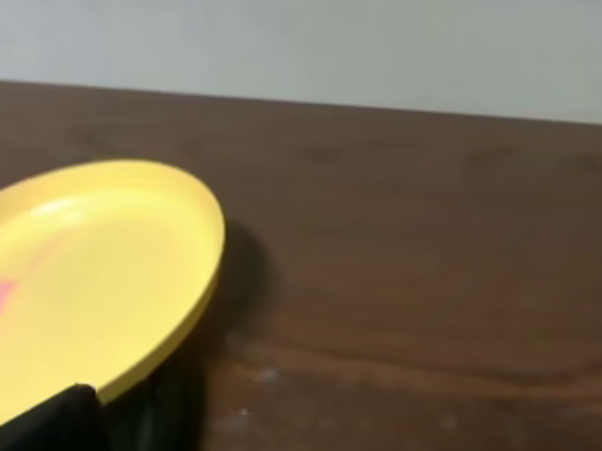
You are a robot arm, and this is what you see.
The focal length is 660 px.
camera range to the table at pixel [584, 336]: 0.344 m
lens-to-point at [452, 11] distance: 0.551 m
closest between the point at [566, 336] and the point at [399, 35]: the point at [566, 336]
